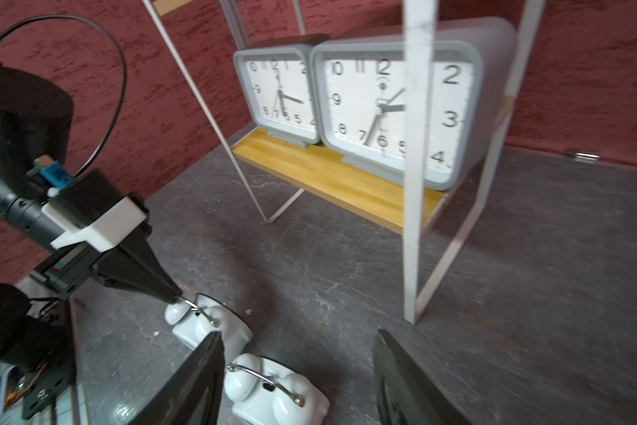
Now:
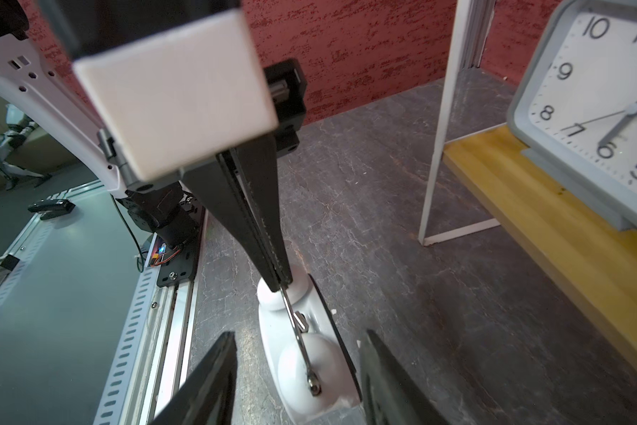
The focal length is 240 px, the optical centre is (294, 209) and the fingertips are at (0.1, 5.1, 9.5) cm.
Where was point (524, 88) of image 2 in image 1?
[249, 102]
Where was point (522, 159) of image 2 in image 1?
[271, 138]
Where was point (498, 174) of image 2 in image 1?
[269, 152]
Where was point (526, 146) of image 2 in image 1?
[267, 130]
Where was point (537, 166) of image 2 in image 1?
[275, 137]
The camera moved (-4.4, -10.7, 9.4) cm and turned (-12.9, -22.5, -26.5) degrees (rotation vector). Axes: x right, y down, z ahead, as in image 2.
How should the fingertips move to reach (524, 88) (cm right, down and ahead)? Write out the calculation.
Match in image 1: (249, 102)
Lens distortion: small, but non-square pixels can throw off triangulation
Depth ≈ 20.4 cm
Right of the camera ≈ 19.6 cm
Down from the camera ≈ -9.6 cm
From the fingertips = (right, down, depth) - fingertips = (19.6, -9.6, 20.4) - (0.1, 5.1, 9.5) = (19.5, -14.7, 10.9) cm
Between the fingers? no
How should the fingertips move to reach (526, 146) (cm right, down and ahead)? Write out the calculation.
Match in image 1: (267, 130)
Lens distortion: small, but non-square pixels can throw off triangulation
Depth ≈ 21.5 cm
Right of the camera ≈ 20.9 cm
Down from the camera ≈ -5.2 cm
From the fingertips = (right, down, depth) - fingertips = (20.9, -5.2, 21.5) - (0.1, 5.1, 9.5) = (20.8, -10.3, 12.0) cm
Between the fingers? no
